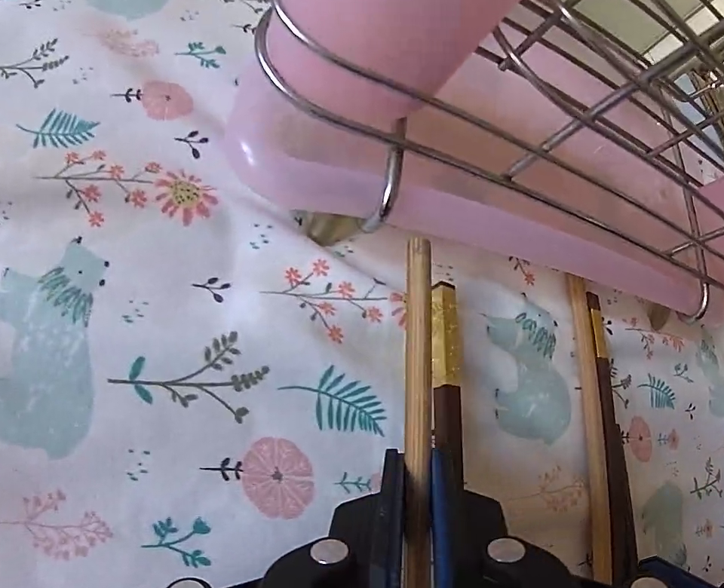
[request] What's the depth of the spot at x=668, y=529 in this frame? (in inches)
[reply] Estimated at 6.5 in.
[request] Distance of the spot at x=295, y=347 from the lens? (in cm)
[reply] The camera is 13.6 cm from the spot at x=295, y=347.
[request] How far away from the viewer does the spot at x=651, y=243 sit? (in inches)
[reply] The depth is 6.7 in.
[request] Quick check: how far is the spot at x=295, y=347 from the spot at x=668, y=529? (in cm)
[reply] That's roughly 19.3 cm.
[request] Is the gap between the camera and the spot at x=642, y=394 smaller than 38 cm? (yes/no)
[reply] Yes.
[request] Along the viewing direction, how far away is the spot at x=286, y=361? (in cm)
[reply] Somewhere near 13.4 cm.
